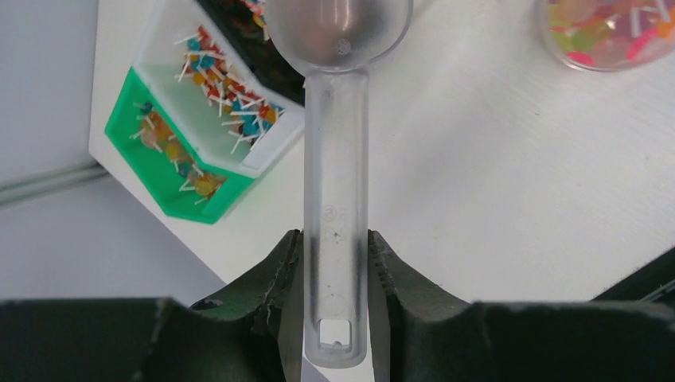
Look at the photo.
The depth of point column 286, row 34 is 13.4cm.
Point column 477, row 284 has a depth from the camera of 36.5cm.
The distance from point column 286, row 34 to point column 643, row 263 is 33.7cm.
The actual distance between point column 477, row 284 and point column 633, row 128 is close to 19.6cm.
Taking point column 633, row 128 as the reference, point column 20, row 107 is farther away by 23.9cm.
